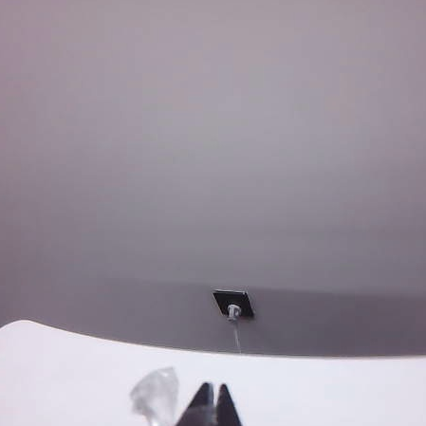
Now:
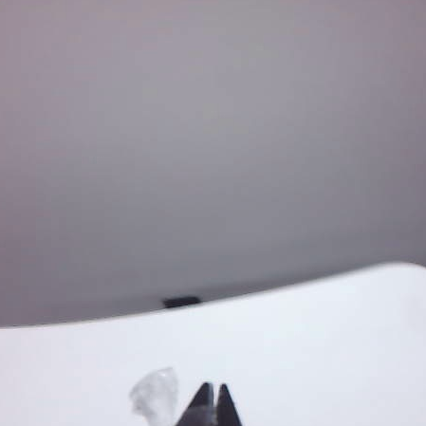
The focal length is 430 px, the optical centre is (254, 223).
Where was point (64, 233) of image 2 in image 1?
[133, 223]
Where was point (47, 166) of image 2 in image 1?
[125, 164]
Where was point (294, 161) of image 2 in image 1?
[369, 197]
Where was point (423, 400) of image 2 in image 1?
out of view
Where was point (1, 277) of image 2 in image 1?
[72, 249]
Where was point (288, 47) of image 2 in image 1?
[385, 89]
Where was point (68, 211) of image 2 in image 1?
[139, 205]
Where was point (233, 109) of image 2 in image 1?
[315, 140]
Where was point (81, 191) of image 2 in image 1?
[153, 190]
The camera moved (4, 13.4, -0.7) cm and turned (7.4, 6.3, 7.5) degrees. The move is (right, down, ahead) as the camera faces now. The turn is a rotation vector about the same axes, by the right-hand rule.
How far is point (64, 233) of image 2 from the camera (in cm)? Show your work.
In image 1: (133, 223)
Lens distortion: small
With the camera's turn undone = (133, 223) rotated by (-7.4, -6.3, -7.5) degrees = (83, 300)
Parallax in y = 300 - 233 = 67 px
Pixels from centre = 300 - 223 = 77 px
Depth = (focal length × move down - pixels from centre × move ahead) / parallax = (430 × 13.4 - 77 × (-0.7)) / 67 = (5762 - (-53.9)) / 67 = 5815.9 / 67 = 86.8 cm
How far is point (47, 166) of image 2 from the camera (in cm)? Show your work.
In image 1: (125, 164)
Lens distortion: small
With the camera's turn undone = (125, 164) rotated by (-7.4, -6.3, -7.5) degrees = (69, 240)
Parallax in y = 240 - 166 = 74 px
Pixels from centre = 240 - 223 = 17 px
Depth = (focal length × move down - pixels from centre × move ahead) / parallax = (430 × 13.4 - 17 × (-0.7)) / 74 = (5762 - (-11.9)) / 74 = 5773.9 / 74 = 78.0 cm
